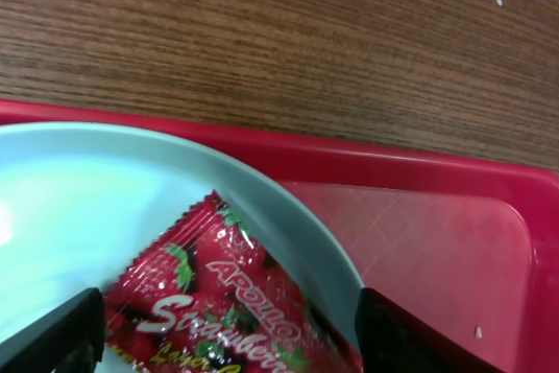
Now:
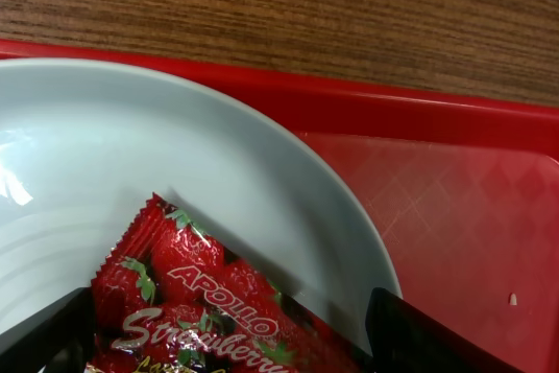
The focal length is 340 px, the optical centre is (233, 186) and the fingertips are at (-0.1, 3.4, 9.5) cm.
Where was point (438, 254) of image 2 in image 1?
[412, 291]
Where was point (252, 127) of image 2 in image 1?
[247, 180]
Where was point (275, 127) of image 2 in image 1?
[264, 180]
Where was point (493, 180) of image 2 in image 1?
[459, 222]
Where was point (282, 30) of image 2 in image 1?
[273, 89]
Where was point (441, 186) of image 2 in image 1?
[414, 229]
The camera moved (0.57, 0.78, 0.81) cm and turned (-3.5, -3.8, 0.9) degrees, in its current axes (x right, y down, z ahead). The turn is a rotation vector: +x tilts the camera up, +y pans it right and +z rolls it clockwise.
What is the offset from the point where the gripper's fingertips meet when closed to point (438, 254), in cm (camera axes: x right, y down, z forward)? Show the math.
Same point in image 1: (412, 291)
Lens distortion: small
Corrected for the turn = (412, 291) rotated by (3.5, 3.8, -0.9) degrees = (440, 269)
Disparity in y = 269 - 254 = 15 px
Pixels from centre = 269 - 186 = 83 px
Depth = (focal length * move down - pixels from centre * move ahead) / disparity = (340 * 0.78 - 83 * 0.81) / 15 = (265.2 - 67.23) / 15 = 197.97 / 15 = 13.2 cm
Right of the camera: about 8.1 cm
Down from the camera: about 2.7 cm
From the fingertips = (right, down, depth) - fingertips = (8.1, 2.7, 13.2) - (-0.1, 3.4, 9.5) = (8.2, -0.7, 3.7) cm
Would the fingertips close on that exact spot? no
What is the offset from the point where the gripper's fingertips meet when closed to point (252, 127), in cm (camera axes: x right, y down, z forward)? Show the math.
Same point in image 1: (247, 180)
Lens distortion: small
Corrected for the turn = (247, 180) rotated by (3.5, 3.8, -0.9) degrees = (270, 159)
Disparity in y = 159 - 127 = 32 px
Pixels from centre = 159 - 186 = -27 px
Depth = (focal length * move down - pixels from centre * move ahead) / disparity = (340 * 0.78 - (-27) * 0.81) / 32 = (265.2 - (-21.87)) / 32 = 287.07 / 32 = 9.0 cm
Right of the camera = (x - centre x) * depth / focal length = (252 - 233) * 9.0 / 340 = 0.5 cm
Down from the camera = (y - centre y) * depth / focal length = (127 - 186) * 9.0 / 340 = -1.6 cm
From the fingertips = (right, down, depth) - fingertips = (0.5, -1.6, 9.0) - (-0.1, 3.4, 9.5) = (0.6, -5.0, -0.5) cm
Would the fingertips close on that exact spot? no
